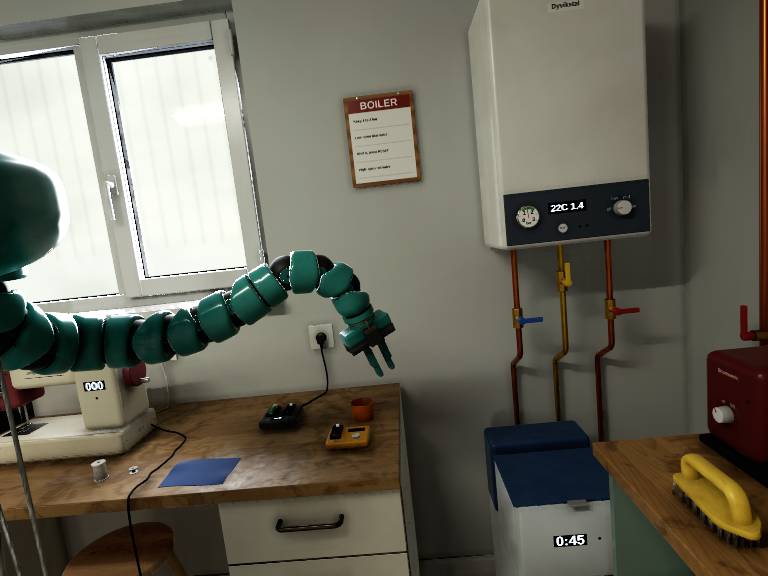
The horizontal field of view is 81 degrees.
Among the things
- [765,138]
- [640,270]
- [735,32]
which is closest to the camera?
[765,138]

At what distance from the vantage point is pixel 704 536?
68.5 centimetres

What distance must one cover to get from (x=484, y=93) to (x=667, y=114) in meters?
0.641

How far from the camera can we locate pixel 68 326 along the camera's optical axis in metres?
0.803

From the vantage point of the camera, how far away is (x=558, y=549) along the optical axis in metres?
1.096

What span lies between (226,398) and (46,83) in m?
3.051

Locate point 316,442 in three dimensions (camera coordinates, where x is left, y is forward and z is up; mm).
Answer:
(178, 1183, -407)

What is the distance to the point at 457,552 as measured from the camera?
1.652 metres

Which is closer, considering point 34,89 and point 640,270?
point 640,270

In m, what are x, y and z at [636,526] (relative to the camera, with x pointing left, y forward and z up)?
(-0.561, 0.998, -0.530)

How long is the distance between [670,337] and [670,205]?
0.441m

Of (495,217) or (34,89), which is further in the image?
(34,89)

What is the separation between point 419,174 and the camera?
1464 mm

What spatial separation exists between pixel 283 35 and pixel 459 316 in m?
1.076

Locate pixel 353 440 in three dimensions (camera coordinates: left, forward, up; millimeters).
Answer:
(76, 1120, -380)

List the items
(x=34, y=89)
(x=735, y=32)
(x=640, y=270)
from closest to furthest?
(x=735, y=32), (x=640, y=270), (x=34, y=89)

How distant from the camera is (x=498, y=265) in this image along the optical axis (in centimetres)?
150.7

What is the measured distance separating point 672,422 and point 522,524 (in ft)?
2.686

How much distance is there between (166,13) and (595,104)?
54.55 inches

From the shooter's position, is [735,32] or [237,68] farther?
[237,68]

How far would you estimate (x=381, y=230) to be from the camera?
1.504 metres

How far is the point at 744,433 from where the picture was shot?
32.70 inches

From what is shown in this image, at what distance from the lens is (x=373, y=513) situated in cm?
100.7
